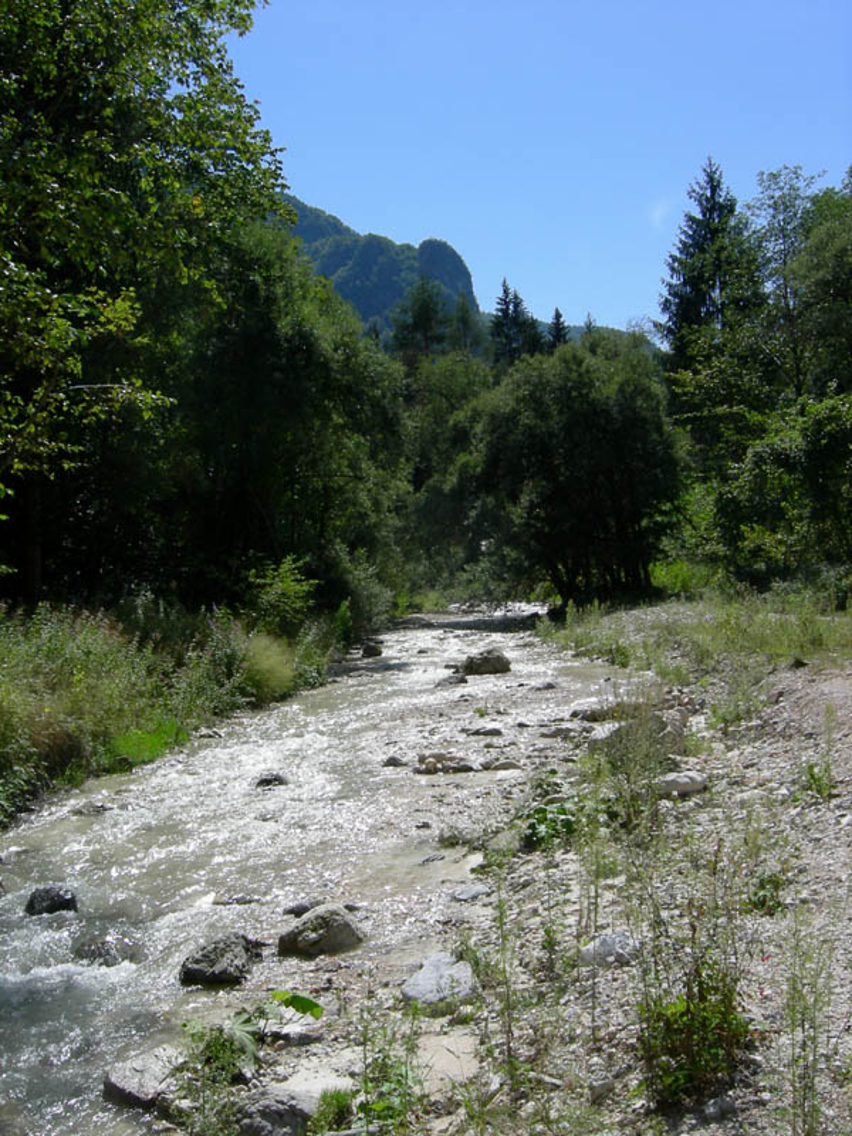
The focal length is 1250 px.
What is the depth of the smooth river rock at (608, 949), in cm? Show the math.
Endpoints: (579, 951), (638, 947)
Actual span: about 22.9 cm
Apparent span = sqrt((638 - 579)^2 + (951 - 947)^2) = 59 px
Distance = focal length * actual span / apparent span = 1250 * 22.9 / 59 = 485.2 cm
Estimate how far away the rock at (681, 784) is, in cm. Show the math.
Endpoints: (654, 788), (708, 781)
Actual span: about 34.4 cm
Apparent span = sqrt((708 - 654)^2 + (788 - 781)^2) = 54 px
Distance = focal length * actual span / apparent span = 1250 * 34.4 / 54 = 796.3 cm
